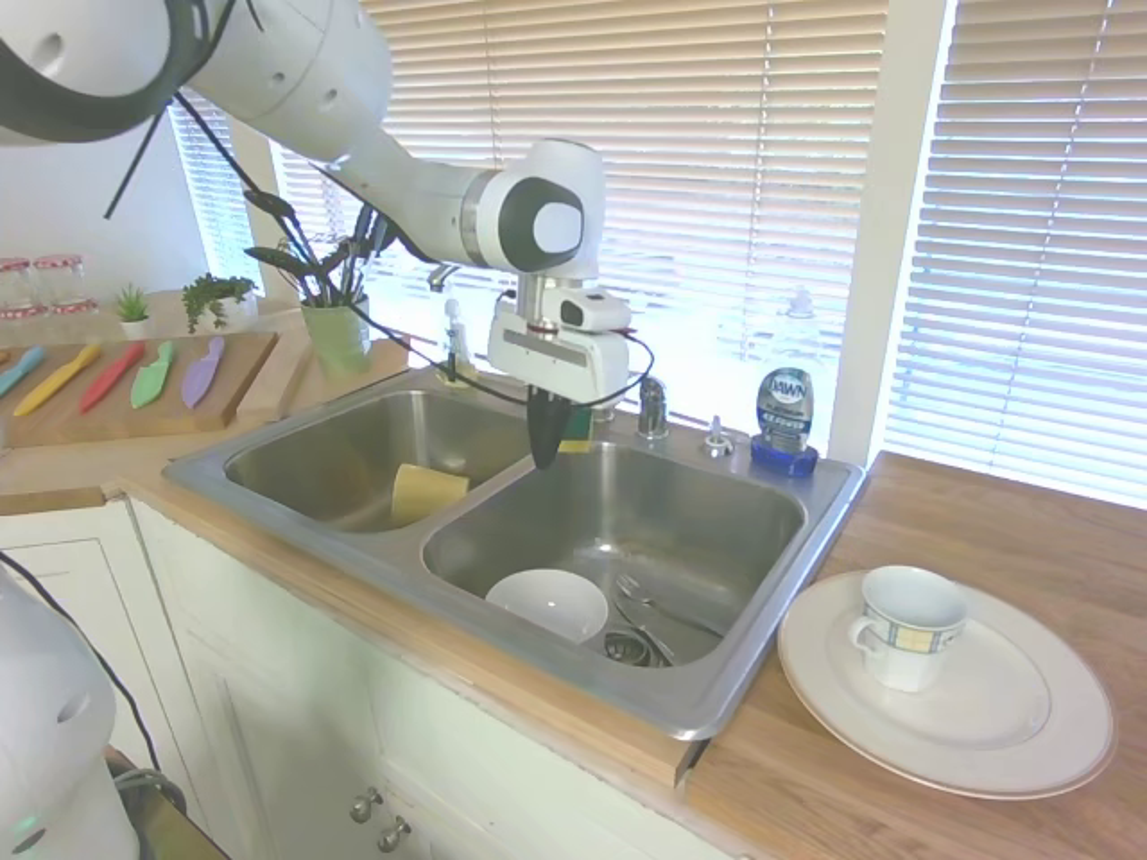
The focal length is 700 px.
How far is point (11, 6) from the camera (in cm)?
26.1
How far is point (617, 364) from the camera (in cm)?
70.8
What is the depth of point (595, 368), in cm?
69.6
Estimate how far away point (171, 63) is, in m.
0.318
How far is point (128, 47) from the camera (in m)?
0.294
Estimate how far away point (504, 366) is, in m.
0.814
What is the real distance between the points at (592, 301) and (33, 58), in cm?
49.3
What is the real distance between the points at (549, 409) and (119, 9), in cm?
53.8
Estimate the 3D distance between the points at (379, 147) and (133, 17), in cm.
32.2
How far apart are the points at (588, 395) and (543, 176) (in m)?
0.215
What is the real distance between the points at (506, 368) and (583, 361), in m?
0.130
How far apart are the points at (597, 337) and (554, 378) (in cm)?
8.0
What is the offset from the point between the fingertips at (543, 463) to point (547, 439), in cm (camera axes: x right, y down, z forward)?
0.5, -2.8, -2.7
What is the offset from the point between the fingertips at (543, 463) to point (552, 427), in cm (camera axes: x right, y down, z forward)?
1.1, -4.2, -3.1
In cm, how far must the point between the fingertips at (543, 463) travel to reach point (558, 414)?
6.8
